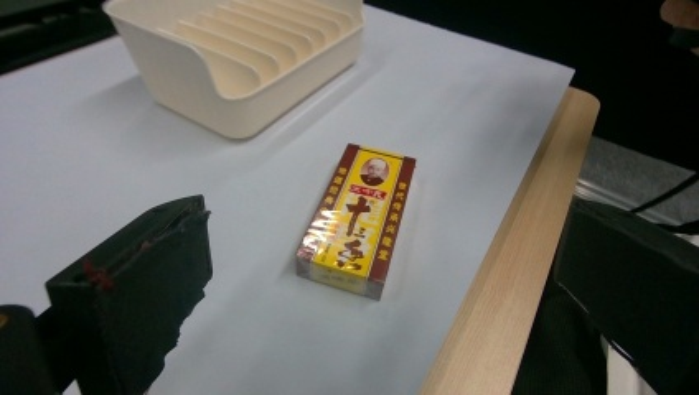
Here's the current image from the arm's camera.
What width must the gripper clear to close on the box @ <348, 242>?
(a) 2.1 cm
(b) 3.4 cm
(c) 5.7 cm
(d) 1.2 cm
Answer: c
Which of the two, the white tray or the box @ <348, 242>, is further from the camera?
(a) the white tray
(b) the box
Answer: a
